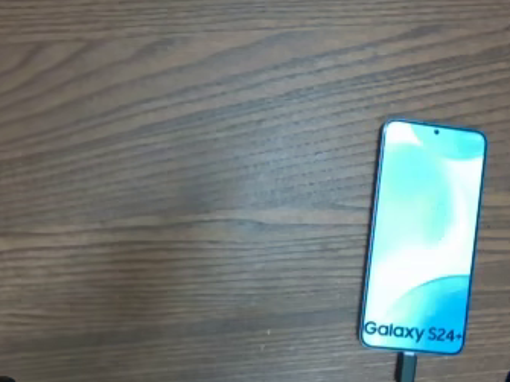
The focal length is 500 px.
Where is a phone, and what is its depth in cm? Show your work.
Location: (433, 154)
Edge pixels: (410, 350), (435, 124)
Size in pixels = √((435 - 410)² + (350 - 124)²) = 227 px
Actual size ≈ 15.6 cm
Distance = focal length · actual size / size in pixels = 500 · 15.6 / 227 = 34.4 cm
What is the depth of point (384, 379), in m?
0.347
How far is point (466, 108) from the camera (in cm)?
35.1
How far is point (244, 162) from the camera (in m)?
0.336
